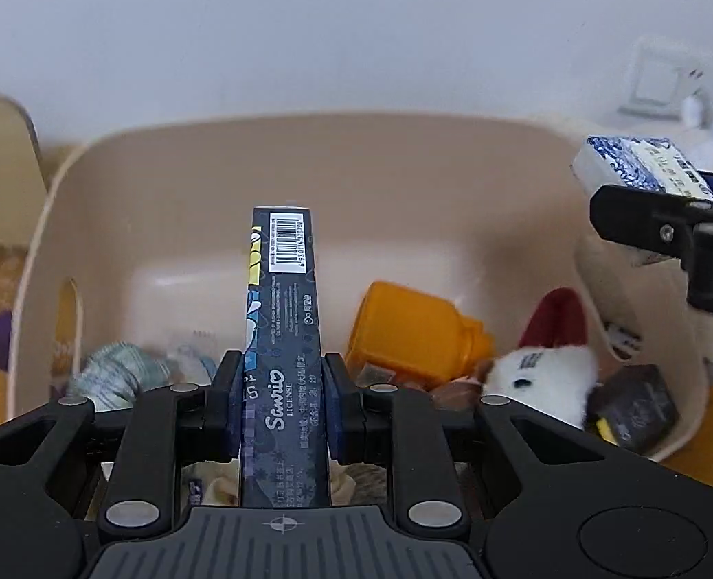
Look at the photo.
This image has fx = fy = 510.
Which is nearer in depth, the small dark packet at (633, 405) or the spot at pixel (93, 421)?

the spot at pixel (93, 421)

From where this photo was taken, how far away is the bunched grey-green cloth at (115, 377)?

214 mm

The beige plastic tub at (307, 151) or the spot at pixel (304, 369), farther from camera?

the beige plastic tub at (307, 151)

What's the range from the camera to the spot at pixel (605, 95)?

477 mm

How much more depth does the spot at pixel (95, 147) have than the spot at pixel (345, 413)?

102 mm

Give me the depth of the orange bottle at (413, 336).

289 mm

